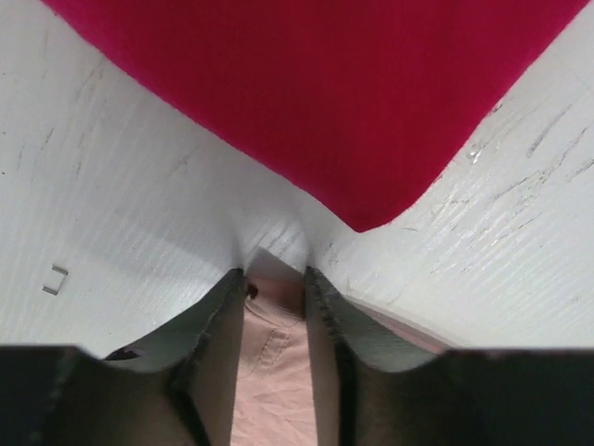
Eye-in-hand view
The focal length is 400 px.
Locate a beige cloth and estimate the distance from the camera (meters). (277, 372), 0.178m
